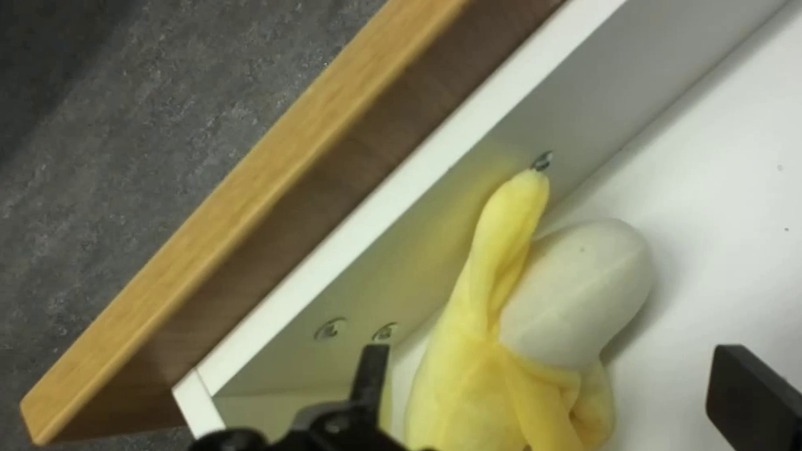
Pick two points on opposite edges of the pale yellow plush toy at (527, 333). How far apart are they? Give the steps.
Actual size ~ 6.0 cm
Edges: (446, 301), (602, 363)
Size in pixels = sqrt((602 - 446)**2 + (363 - 301)**2) = 168 px
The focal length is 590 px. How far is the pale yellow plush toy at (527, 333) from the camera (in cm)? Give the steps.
Depth = focal length * actual size / size in pixels = 590 * 6.0 / 168 = 21.1 cm
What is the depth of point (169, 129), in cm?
137.3
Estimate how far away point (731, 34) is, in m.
0.217
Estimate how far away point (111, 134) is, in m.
1.454
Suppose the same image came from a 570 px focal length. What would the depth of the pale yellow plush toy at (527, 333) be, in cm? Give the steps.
Depth = focal length * actual size / size in pixels = 570 * 6.0 / 168 = 20.4 cm
